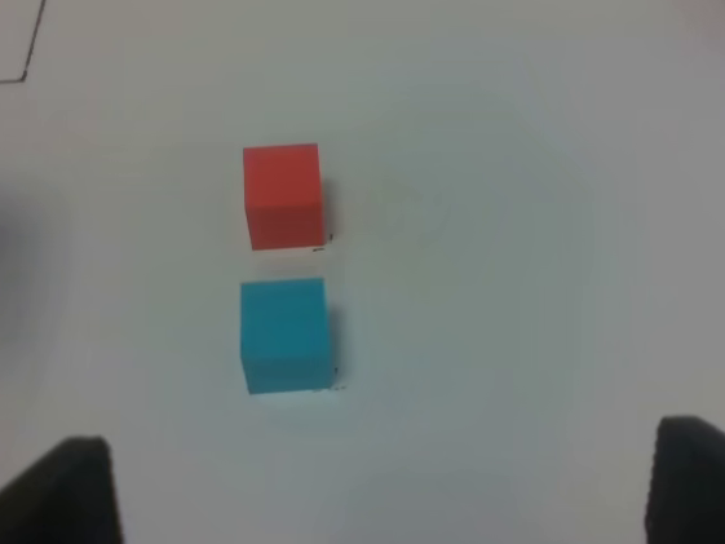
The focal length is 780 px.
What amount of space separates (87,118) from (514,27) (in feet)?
0.950

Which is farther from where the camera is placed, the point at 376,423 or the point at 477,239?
the point at 477,239

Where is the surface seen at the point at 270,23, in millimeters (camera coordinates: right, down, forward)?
(-63, -171, 537)

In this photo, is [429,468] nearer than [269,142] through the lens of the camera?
Yes

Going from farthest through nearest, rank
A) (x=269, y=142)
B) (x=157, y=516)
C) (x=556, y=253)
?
(x=269, y=142) → (x=556, y=253) → (x=157, y=516)

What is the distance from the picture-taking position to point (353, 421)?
0.376 meters

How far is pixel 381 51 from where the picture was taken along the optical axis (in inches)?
20.61

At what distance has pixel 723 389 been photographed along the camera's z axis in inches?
15.18

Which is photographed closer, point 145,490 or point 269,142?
point 145,490

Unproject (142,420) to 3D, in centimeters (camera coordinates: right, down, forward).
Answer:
(-10.6, 7.2, 37.4)

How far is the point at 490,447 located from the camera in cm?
36.9

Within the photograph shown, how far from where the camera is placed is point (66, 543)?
0.109 meters

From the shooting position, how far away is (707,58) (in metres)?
0.521

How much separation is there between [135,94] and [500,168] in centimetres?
23.5

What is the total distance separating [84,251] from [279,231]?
0.110 metres

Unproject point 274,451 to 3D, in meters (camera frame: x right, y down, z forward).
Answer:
(-0.041, 0.085, 0.367)

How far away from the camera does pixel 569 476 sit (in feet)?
1.186

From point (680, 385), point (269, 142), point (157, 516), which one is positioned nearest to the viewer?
point (157, 516)

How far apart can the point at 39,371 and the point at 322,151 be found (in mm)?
202

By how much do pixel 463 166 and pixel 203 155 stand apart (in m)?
0.156

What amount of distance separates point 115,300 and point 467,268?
0.189 m

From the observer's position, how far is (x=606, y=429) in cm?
37.4

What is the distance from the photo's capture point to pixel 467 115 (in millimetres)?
490
